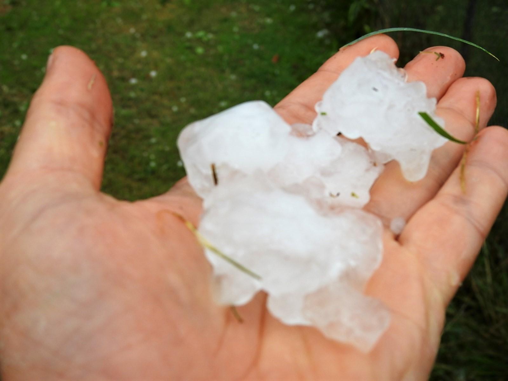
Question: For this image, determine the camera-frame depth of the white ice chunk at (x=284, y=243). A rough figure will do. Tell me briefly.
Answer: 21 centimeters from the camera.

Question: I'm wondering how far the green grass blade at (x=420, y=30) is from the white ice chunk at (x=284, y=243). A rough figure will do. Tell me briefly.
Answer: Looks like 11 centimeters.

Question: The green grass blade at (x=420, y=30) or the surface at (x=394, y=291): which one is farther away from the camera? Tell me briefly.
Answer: It's the green grass blade at (x=420, y=30).

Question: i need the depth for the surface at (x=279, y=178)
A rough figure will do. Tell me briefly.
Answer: It's roughly 23 centimeters from the lens.

